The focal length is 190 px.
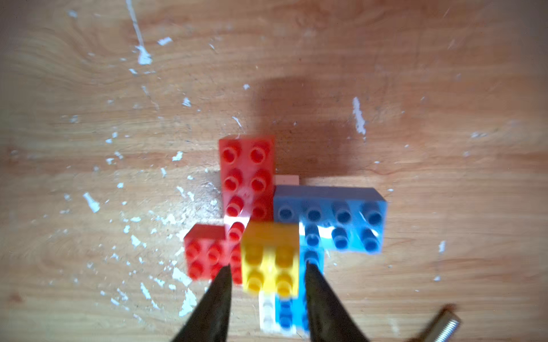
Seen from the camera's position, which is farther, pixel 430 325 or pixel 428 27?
pixel 430 325

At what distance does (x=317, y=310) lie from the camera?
0.253 feet

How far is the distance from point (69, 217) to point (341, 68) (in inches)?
11.76

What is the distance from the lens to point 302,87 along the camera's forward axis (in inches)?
6.20

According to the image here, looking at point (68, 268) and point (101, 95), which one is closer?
point (101, 95)

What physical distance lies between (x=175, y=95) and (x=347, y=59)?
144mm

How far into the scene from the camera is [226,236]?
129mm

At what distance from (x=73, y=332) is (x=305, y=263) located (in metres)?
0.328

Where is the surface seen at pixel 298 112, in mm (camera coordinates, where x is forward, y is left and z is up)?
(162, -25, 44)

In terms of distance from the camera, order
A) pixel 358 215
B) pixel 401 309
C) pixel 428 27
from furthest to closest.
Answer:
pixel 401 309 > pixel 428 27 > pixel 358 215

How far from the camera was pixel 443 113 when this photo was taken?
0.510ft

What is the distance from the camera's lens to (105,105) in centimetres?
17.1

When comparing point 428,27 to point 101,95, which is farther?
point 101,95

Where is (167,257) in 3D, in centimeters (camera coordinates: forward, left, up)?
(20.6, 10.9, -9.0)

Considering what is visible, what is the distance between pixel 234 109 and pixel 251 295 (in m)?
0.184

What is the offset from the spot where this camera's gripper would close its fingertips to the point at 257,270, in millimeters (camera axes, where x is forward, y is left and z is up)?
(2, 7, 2)

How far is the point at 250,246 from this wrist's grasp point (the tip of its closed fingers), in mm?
17

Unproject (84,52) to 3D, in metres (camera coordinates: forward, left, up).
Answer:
(0.162, 0.156, 0.091)

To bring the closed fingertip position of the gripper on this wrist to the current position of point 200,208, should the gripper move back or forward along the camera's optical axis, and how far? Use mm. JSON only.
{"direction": "forward", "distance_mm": 94}

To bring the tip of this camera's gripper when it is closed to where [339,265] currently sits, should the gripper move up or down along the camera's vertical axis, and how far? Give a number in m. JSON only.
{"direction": "down", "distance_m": 0.042}

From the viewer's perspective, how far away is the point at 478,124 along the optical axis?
0.156m

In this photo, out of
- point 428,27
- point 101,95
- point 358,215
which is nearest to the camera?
point 358,215

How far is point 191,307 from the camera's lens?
220 mm

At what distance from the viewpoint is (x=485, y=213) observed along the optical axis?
17.3 cm

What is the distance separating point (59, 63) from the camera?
165 mm

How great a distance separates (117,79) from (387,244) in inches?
11.17

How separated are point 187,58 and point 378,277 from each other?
10.31 inches
